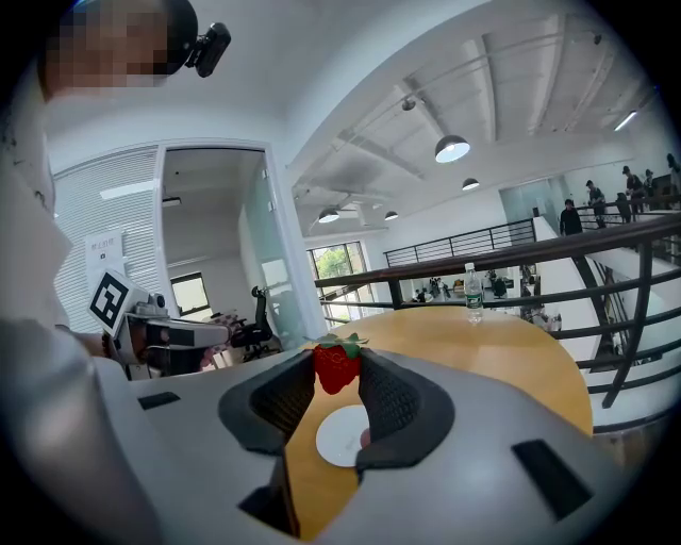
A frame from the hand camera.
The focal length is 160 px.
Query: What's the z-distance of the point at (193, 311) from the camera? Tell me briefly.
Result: Around 3.02 m.
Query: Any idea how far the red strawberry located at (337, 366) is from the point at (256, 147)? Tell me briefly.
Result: About 1.81 m, straight-line.
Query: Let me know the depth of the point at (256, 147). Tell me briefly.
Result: The camera is 1.20 m from the point at (256, 147).
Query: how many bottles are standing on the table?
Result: there's one bottle on the table.
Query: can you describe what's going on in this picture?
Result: a gripper is holding a piece of fruit above a round table in a bright indoor space with white walls. beyond the table there's a dark railing with an open area behind it, where people are standing in the background. to the left there's a room with a glass door, and a person wearing a cap is close to the camera.
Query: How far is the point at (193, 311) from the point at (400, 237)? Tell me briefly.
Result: Close to 7.56 m.
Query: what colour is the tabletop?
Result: yellowish tan
